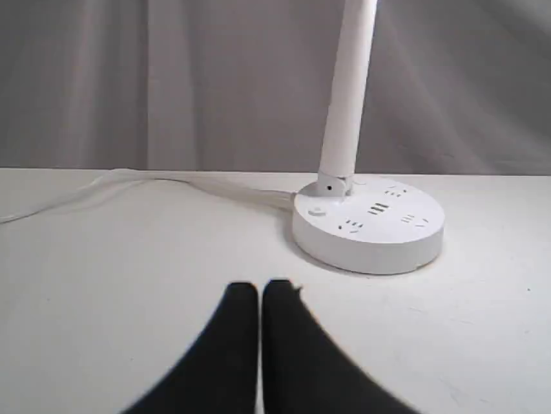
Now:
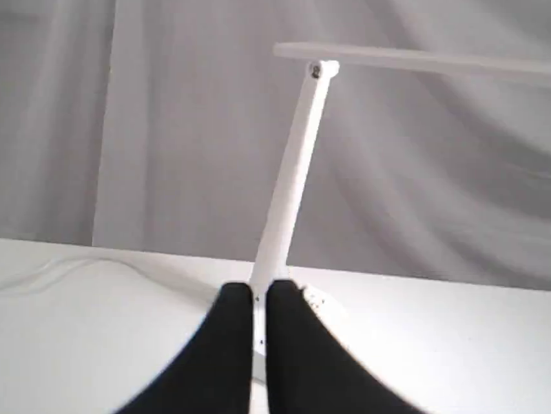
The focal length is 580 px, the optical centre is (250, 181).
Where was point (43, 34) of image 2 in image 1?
[80, 4]
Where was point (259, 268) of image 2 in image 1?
[328, 153]
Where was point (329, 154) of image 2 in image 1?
[384, 102]
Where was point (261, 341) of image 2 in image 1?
moved
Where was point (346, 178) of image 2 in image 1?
[406, 126]
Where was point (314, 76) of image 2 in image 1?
out of view
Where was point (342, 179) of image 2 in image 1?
[401, 128]
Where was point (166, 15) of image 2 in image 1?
out of view
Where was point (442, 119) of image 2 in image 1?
[505, 53]
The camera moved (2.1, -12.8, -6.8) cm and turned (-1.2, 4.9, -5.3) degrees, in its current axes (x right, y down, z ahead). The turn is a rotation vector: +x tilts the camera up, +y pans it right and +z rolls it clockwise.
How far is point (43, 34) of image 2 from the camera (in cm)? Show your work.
Match in image 1: (80, 4)
Lens distortion: small
With the camera's turn undone = (80, 4) rotated by (1.2, -4.9, 5.3) degrees = (42, -32)
Parallax in y = -32 - 34 = -66 px
Pixels from centre = -32 - 181 = -213 px
Depth = (focal length · move down - pixels from centre · move ahead) / parallax = (580 · (-12.8) - (-213) · (-6.8)) / (-66) = (-7424 - 1448.4) / (-66) = -8872.4 / (-66) = 134.4 cm
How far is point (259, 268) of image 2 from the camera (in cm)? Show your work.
Match in image 1: (328, 153)
Lens distortion: small
With the camera's turn undone = (328, 153) rotated by (1.2, -4.9, 5.3) degrees = (281, 146)
Parallax in y = 146 - 268 = -122 px
Pixels from centre = 146 - 181 = -35 px
Depth = (focal length · move down - pixels from centre · move ahead) / parallax = (580 · (-12.8) - (-35) · (-6.8)) / (-122) = (-7424 - 238) / (-122) = -7662 / (-122) = 62.8 cm
